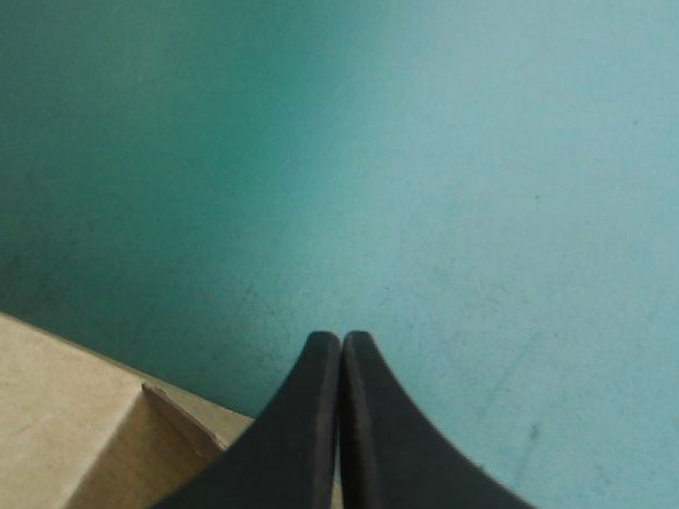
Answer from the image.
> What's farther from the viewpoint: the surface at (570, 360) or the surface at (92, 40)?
The surface at (92, 40)
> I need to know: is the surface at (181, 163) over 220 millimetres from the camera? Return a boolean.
True
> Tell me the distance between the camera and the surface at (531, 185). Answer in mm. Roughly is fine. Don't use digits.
Three hundred seventy-five millimetres
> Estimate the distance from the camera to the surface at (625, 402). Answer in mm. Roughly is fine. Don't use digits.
Three hundred forty-five millimetres
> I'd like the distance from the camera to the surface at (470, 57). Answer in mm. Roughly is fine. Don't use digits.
Three hundred ninety-six millimetres
